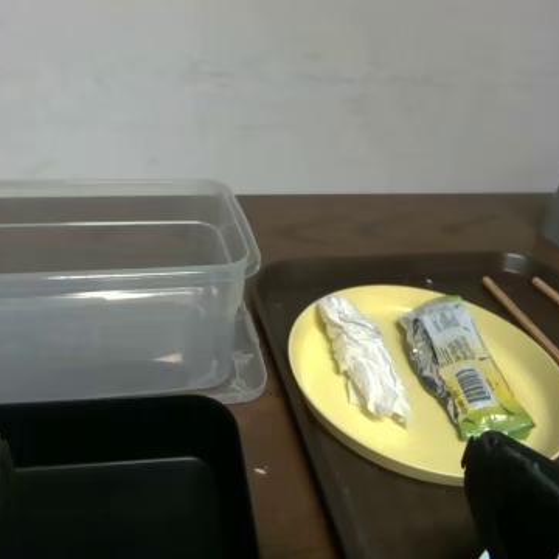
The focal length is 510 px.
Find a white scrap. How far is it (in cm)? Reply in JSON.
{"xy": [374, 385], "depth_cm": 31.9}
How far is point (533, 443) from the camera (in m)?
0.30
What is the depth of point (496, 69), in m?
0.59
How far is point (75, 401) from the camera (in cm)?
26.4
